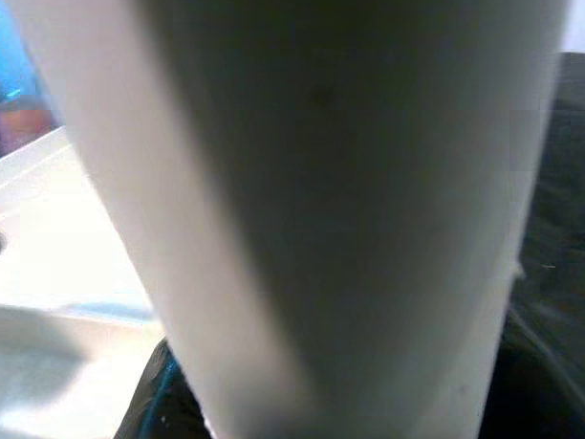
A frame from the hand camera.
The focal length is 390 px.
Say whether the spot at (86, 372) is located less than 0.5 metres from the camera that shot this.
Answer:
Yes
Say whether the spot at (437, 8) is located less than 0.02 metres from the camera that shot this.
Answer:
No
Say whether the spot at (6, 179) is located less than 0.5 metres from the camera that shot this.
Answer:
Yes
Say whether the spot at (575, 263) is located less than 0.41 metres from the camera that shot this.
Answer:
Yes
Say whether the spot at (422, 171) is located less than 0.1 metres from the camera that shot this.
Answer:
Yes
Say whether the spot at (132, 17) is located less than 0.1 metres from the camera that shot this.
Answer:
Yes
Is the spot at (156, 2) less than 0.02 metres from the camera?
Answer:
No
